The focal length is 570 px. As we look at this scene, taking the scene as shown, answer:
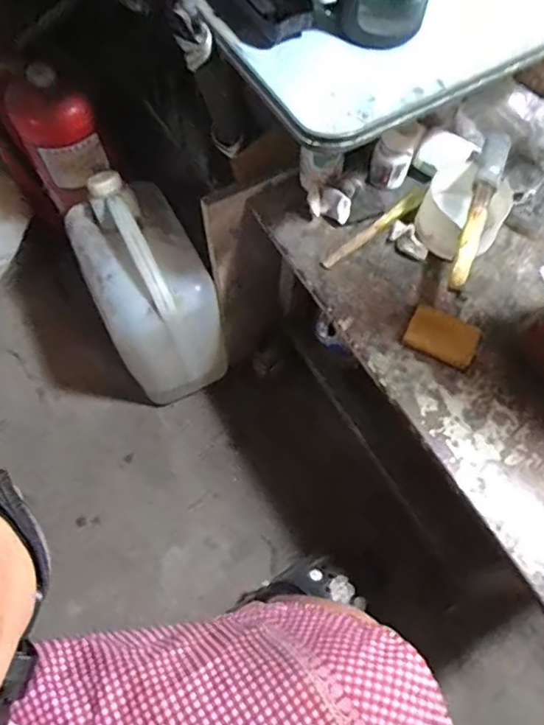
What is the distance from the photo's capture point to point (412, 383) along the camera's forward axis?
1.907 ft

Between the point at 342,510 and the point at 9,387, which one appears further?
the point at 9,387

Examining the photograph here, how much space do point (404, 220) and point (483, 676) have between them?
0.632 meters

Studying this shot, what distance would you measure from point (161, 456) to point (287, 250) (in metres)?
0.454

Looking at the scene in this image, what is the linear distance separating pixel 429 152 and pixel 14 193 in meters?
0.672

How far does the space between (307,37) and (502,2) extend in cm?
21.4

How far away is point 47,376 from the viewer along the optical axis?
100.5 centimetres

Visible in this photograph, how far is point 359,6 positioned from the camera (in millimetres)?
473

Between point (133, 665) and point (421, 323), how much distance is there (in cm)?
41.1

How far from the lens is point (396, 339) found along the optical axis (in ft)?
1.969

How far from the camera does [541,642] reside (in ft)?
2.680

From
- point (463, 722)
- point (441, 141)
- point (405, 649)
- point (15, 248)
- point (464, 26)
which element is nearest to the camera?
point (405, 649)

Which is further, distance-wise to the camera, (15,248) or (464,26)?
(15,248)

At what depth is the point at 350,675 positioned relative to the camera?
40.2cm

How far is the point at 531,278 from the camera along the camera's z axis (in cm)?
63.5

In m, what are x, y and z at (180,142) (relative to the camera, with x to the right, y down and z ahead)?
(-0.137, -0.329, 0.856)

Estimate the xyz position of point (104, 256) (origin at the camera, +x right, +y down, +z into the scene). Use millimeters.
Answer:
(-221, -140, 754)

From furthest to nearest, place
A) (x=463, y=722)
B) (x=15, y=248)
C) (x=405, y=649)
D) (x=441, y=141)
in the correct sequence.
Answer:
(x=15, y=248) → (x=463, y=722) → (x=441, y=141) → (x=405, y=649)

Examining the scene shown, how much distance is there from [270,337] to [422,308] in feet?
1.213

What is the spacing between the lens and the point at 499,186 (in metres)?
0.602

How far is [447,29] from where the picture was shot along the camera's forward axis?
555mm

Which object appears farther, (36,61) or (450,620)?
(450,620)

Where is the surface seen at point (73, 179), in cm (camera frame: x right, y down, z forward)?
(-28.9, -26.7, 83.3)
